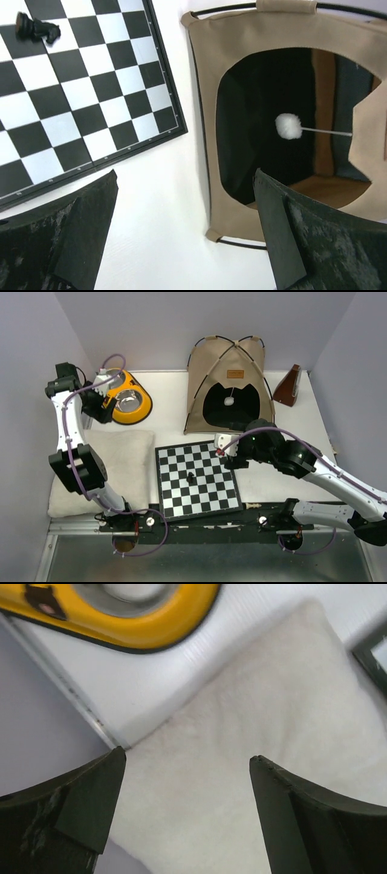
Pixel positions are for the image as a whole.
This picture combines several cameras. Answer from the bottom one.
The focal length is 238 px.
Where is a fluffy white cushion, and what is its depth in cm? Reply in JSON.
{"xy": [254, 723], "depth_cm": 25.3}
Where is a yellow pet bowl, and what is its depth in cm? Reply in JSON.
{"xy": [139, 614], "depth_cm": 26.4}
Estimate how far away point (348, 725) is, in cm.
23.5
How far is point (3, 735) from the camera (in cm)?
26.2
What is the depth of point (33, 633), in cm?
33.2
